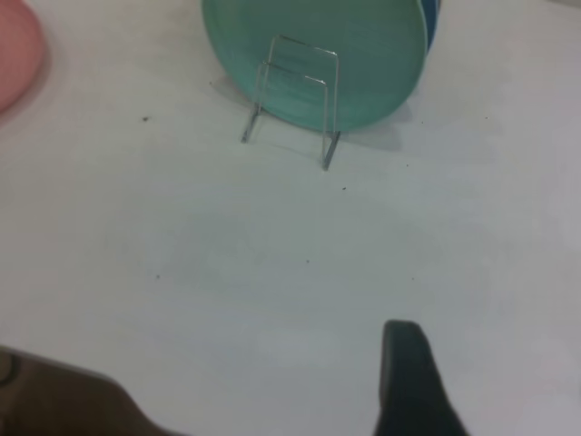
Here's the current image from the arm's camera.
> Depth estimate for the spot at (x=507, y=104), please.
1: 59 cm
2: 32 cm
1
> whats closer to the camera the spot at (x=329, y=240) or the spot at (x=340, y=394)
1: the spot at (x=340, y=394)
2: the spot at (x=329, y=240)
1
> What's the camera's distance to the spot at (x=265, y=133)?
1: 22 cm
2: 34 cm
3: 14 cm
4: 55 cm
4
> Estimate how far from the lens the spot at (x=15, y=308) is.
1: 24 cm
2: 43 cm
2
> The spot at (x=352, y=312) — depth?
1: 22 cm
2: 45 cm
2
> How far off is the spot at (x=24, y=40) from whoever took this picture?
1: 90 cm
2: 58 cm
2
> Measure how far the spot at (x=507, y=104) and the spot at (x=352, y=312) are from each other.
1: 4 cm
2: 7 cm
3: 30 cm
4: 15 cm
3
> What's the spatial distance between the spot at (x=340, y=394) and the spot at (x=15, y=308)?
1: 26 cm
2: 13 cm
1
